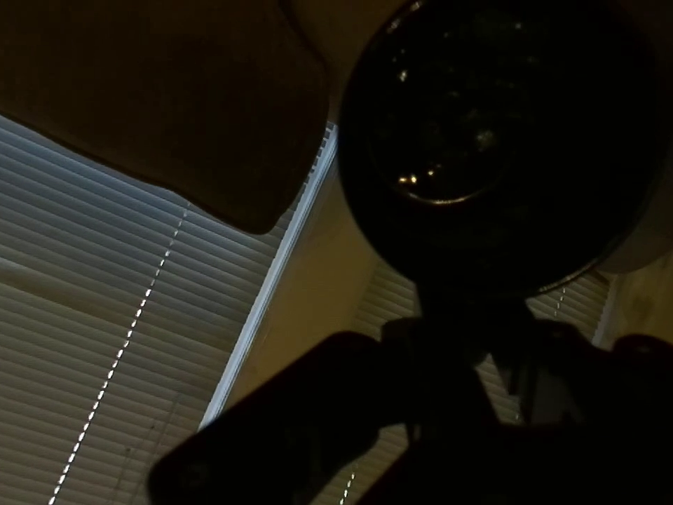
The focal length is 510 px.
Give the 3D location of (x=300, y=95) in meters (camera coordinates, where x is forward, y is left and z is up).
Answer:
(0.584, 0.040, 0.177)

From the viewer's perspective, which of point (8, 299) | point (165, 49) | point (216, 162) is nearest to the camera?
point (165, 49)

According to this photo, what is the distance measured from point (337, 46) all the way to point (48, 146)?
0.61m

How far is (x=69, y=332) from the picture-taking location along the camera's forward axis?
3.021ft

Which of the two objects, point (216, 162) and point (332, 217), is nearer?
point (216, 162)

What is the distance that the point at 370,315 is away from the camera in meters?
1.02

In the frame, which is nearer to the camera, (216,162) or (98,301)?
(216,162)

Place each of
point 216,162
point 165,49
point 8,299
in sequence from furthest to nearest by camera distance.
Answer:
point 8,299
point 216,162
point 165,49

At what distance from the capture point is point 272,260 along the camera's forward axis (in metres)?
1.00

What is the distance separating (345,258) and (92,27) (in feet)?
1.98

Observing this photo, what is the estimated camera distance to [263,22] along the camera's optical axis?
530 mm

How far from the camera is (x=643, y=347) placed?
0.377ft

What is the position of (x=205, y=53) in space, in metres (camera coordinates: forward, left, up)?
(0.537, 0.134, 0.204)

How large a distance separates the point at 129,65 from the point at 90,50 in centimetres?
3.6

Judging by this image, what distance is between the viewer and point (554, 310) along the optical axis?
1.13 meters

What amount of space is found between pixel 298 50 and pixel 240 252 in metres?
0.50

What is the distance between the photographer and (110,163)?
2.034 feet

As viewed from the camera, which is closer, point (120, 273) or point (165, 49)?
point (165, 49)

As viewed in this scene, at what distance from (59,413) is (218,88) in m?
0.67

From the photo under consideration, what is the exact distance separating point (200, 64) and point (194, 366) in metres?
0.59

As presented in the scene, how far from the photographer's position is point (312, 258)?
99.6cm

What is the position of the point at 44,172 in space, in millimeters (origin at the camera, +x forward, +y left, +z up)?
(912, 497, 136)

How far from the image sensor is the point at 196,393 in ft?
3.14
